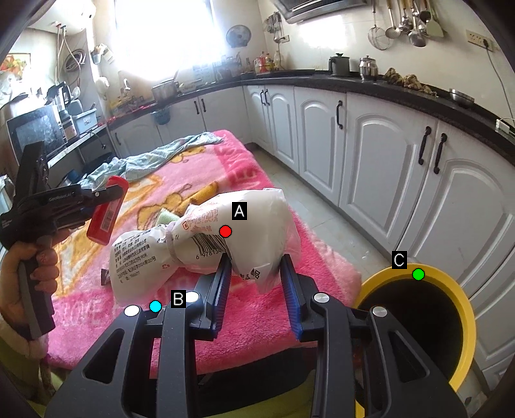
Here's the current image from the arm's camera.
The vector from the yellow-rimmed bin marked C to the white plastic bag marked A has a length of 33.2 cm.
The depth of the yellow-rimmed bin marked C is 23.6 cm.
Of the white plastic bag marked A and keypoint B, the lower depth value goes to the white plastic bag marked A.
